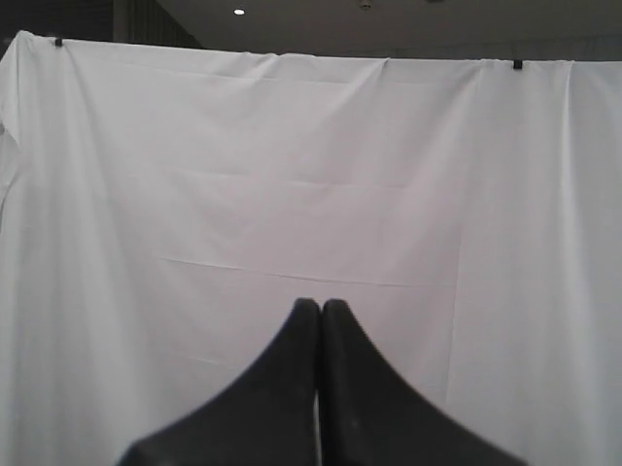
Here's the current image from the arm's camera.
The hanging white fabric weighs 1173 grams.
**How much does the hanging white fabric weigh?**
1173 grams

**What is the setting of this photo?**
Indoors, facing hanging white fabric

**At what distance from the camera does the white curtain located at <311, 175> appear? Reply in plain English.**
108.1 cm from the camera.

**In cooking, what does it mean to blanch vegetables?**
Boil them briefly, then chill them

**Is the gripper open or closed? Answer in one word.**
Closed

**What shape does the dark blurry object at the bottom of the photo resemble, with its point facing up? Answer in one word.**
Triangle

